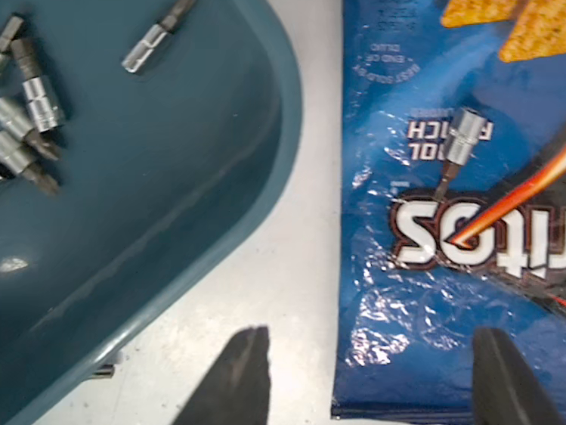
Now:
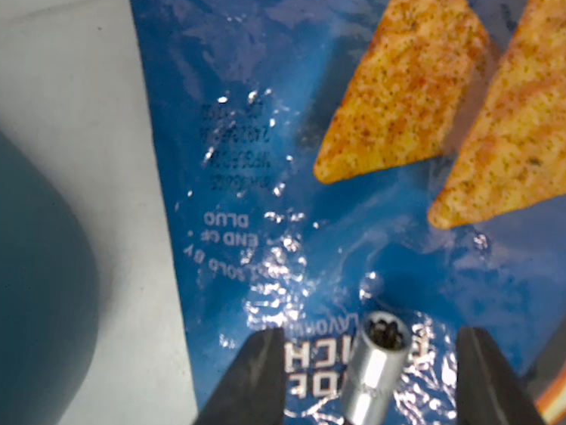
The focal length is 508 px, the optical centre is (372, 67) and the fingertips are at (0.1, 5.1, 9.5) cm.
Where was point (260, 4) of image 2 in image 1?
out of view
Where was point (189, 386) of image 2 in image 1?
[340, 153]
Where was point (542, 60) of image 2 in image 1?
out of view
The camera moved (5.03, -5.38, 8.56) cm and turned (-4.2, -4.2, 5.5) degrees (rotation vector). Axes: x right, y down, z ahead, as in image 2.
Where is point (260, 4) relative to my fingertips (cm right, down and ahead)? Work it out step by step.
Same point in image 1: out of view, so can't triangulate
Depth ≈ 10.5 cm
Right of the camera = (x − centre x) × depth / focal length = (260 − 372) × 10.5 / 508 = -2.3 cm
Down from the camera = (y − centre y) × depth / focal length = (4 − 67) × 10.5 / 508 = -1.3 cm
Offset = (right, down, depth) − fingertips = (-2.3, -1.3, 10.5) − (0.1, 5.1, 9.5) = (-2.4, -6.4, 1.0) cm
Between the fingers? no
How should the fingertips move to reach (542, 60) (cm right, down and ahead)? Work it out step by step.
Same point in image 1: out of view, so can't triangulate
Depth ≈ 10.5 cm
Right of the camera = (x − centre x) × depth / focal length = (542 − 372) × 10.5 / 508 = 3.5 cm
Down from the camera = (y − centre y) × depth / focal length = (60 − 67) × 10.5 / 508 = -0.1 cm
Offset = (right, down, depth) − fingertips = (3.5, -0.1, 10.5) − (0.1, 5.1, 9.5) = (3.4, -5.2, 1.0) cm
Between the fingers? no
